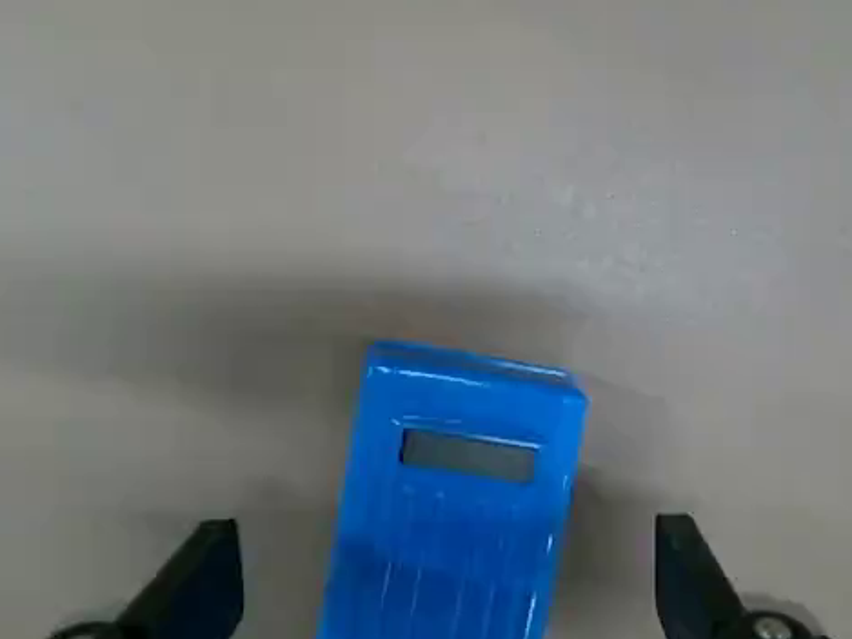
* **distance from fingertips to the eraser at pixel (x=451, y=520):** 4 millimetres
